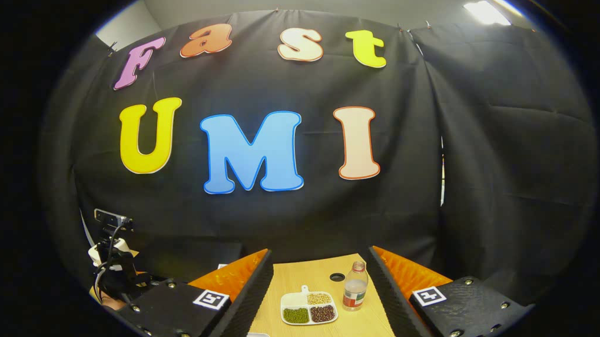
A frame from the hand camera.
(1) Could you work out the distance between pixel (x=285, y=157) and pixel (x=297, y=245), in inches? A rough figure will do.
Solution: Somewhere around 17 inches.
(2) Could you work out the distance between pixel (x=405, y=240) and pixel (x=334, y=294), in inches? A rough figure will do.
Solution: Somewhere around 22 inches.
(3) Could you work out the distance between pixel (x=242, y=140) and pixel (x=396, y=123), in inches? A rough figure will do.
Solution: Somewhere around 28 inches.
